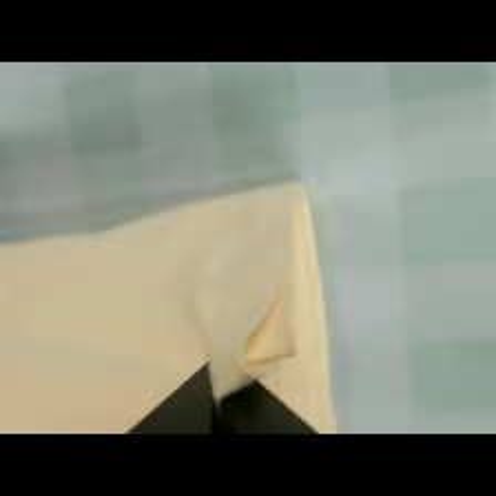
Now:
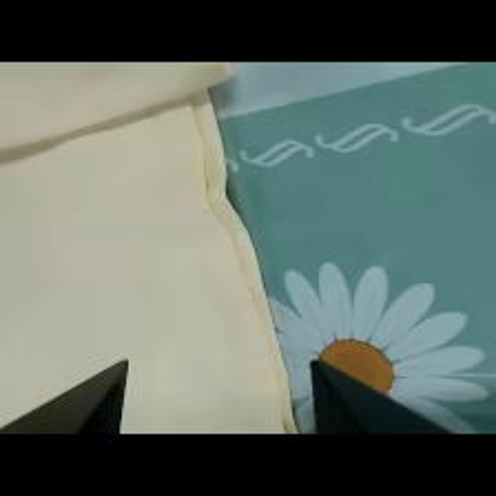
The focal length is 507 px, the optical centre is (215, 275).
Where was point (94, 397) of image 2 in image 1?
on the gripper
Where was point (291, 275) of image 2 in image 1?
out of view
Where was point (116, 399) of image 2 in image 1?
on the gripper
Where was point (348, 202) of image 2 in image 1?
out of view
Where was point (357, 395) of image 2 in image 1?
on the gripper
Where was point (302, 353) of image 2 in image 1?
out of view
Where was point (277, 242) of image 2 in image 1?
out of view
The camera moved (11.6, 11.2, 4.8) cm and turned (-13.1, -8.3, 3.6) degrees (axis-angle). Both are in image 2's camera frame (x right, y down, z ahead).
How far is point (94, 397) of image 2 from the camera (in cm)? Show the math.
Match in image 1: it moves with the camera, so can't triangulate
Estimated depth: about 15.6 cm
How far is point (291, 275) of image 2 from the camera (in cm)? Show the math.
Match in image 1: out of view, so can't triangulate
Estimated depth: about 26.7 cm
